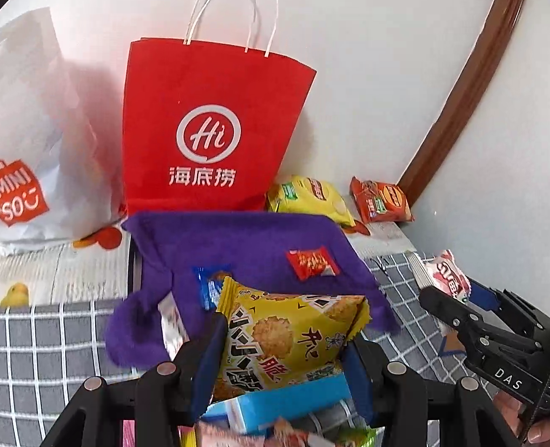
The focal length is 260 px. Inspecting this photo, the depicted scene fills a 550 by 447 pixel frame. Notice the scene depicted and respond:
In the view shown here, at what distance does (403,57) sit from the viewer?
1.312ft

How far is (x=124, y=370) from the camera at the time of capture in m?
0.20

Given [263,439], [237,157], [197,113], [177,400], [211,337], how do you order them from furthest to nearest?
[237,157] → [197,113] → [263,439] → [211,337] → [177,400]

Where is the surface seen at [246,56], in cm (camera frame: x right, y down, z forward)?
(-3.3, -19.4, 25.3)

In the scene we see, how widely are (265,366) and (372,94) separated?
529 millimetres

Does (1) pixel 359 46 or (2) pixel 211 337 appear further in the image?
(1) pixel 359 46

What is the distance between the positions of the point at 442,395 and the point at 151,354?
0.769 feet

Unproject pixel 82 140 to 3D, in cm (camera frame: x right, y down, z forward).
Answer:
(-23.9, -11.2, 24.7)

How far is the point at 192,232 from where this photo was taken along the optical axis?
37.0 centimetres

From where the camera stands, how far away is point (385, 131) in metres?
0.54

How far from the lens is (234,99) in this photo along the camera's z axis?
29.0cm

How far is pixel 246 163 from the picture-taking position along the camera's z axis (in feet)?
1.19

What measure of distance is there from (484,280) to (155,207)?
715mm

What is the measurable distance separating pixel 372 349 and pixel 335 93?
467mm

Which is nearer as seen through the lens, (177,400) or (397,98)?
(177,400)

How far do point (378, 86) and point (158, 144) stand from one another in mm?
423

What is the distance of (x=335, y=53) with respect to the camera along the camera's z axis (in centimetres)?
37.2

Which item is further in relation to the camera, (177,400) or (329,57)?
(329,57)

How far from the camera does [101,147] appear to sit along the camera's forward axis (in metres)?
0.30

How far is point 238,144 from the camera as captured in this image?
0.34 m

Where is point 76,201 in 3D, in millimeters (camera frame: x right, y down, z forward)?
(-256, -37, 264)

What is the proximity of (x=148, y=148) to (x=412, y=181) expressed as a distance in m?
0.65

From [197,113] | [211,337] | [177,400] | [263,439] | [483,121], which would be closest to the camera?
[177,400]
